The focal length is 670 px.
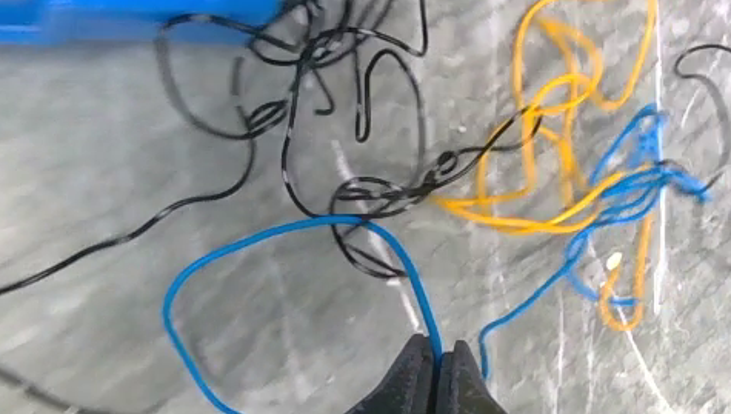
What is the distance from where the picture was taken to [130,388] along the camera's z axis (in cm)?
19.0

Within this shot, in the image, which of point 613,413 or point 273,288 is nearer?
point 273,288

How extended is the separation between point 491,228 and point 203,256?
0.311 ft

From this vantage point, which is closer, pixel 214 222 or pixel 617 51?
pixel 214 222

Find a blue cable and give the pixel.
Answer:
(282,230)

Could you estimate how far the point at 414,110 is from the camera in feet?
0.719

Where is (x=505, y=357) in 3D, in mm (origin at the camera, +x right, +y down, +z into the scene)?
(50, 54, 231)

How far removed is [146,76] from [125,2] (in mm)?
58

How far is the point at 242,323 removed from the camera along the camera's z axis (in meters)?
0.201

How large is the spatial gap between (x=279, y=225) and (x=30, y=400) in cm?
7.9

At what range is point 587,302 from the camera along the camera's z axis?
0.800 ft

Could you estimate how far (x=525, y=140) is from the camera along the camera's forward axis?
0.234 m

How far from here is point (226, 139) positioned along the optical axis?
199 millimetres

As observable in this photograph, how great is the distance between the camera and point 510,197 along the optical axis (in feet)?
0.759

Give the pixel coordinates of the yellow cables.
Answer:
[559,131]

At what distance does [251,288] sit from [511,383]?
9.9cm

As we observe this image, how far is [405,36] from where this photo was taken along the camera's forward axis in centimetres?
21.8

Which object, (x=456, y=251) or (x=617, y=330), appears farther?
(x=617, y=330)

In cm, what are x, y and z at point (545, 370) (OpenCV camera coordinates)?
(6.7, 6.1, 23.7)
